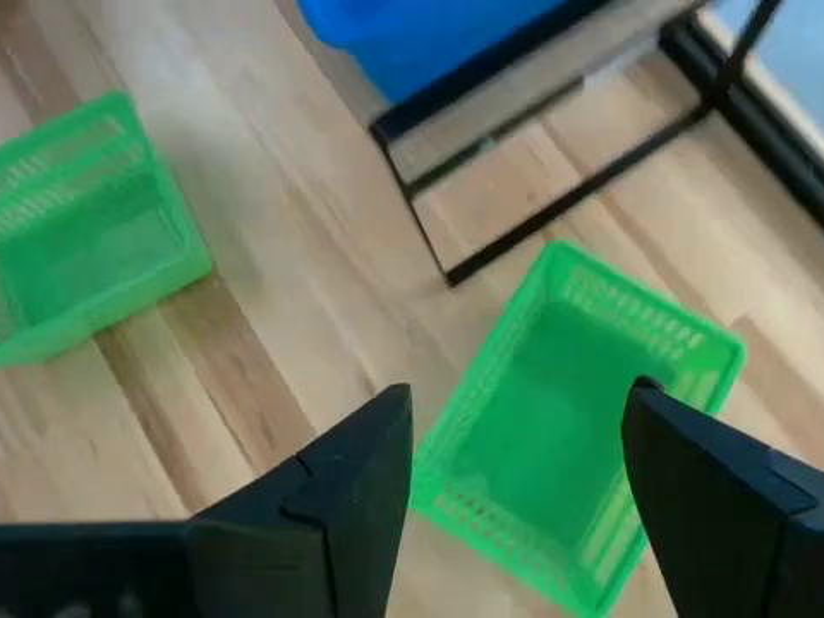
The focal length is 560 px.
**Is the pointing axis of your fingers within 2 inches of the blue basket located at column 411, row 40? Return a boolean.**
False

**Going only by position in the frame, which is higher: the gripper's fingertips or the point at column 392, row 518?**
The gripper's fingertips.

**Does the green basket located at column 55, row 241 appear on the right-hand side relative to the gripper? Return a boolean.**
False

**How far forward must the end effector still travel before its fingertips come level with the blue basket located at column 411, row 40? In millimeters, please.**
83 millimeters.

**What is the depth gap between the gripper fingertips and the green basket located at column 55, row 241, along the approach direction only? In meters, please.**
0.262 meters.

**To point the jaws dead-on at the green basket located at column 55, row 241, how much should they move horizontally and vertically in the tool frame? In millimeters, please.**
Left 286 millimeters; down 30 millimeters.

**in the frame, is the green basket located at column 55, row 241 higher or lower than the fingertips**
Higher.

